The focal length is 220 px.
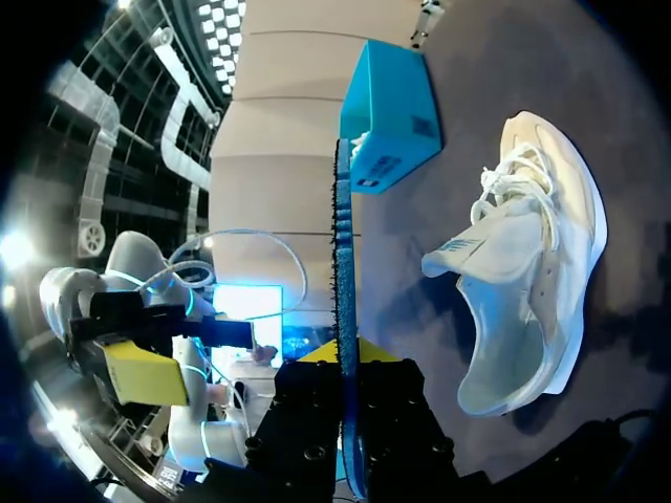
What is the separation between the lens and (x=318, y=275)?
6.538 ft

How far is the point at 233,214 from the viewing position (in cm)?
171.3

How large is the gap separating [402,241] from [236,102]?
7.550ft

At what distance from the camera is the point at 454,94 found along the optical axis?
0.282 metres

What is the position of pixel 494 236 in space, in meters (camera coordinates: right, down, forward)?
(0.079, -0.012, 0.102)

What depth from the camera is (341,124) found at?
2.187ft

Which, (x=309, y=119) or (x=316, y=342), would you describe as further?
(x=316, y=342)

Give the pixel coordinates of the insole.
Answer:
(345, 294)

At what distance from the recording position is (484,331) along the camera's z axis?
16.7cm

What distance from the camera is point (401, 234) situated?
0.542 metres

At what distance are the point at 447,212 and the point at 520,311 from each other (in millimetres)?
231

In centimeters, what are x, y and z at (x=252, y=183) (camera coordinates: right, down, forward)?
(-82.7, -62.5, 166.2)

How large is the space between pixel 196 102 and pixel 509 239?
280.32 inches

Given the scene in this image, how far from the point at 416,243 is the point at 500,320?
31.0 centimetres

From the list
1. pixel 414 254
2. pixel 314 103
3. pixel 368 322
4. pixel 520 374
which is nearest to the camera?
pixel 520 374

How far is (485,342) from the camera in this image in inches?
6.51

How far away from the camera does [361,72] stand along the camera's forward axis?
43.9cm

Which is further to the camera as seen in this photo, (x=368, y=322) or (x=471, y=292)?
(x=368, y=322)
